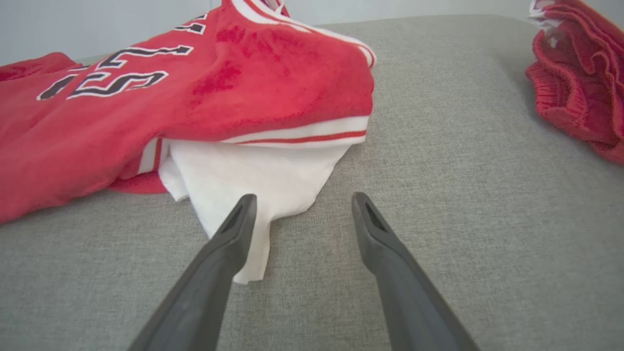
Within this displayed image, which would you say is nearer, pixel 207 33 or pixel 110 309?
pixel 110 309

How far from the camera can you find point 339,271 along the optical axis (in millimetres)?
126

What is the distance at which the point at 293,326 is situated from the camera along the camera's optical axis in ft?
0.376

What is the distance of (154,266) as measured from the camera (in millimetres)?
134

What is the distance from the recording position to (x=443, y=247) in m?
0.129

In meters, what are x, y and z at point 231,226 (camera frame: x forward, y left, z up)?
(0.091, 0.031, -0.013)

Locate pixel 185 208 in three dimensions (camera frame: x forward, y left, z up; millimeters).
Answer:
(151, 80, -10)

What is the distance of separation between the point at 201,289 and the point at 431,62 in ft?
0.873

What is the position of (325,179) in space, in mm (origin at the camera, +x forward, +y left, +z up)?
(154, -9, 9)

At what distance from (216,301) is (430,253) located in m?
0.109

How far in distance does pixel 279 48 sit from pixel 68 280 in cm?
18.4

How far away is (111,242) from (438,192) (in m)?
0.203

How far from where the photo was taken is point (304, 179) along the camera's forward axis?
0.149m

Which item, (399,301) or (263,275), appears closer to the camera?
(399,301)

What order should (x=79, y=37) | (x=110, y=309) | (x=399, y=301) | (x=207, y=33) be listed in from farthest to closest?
(x=79, y=37), (x=207, y=33), (x=110, y=309), (x=399, y=301)

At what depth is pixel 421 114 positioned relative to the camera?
184 mm

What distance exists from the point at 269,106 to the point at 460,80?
0.182 meters

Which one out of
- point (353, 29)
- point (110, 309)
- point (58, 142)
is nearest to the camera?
point (110, 309)

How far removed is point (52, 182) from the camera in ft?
0.456

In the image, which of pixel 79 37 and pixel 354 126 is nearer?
pixel 354 126

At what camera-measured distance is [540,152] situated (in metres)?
0.159

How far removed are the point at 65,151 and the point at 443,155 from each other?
237 millimetres

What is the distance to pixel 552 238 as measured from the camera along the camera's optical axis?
12.8 centimetres
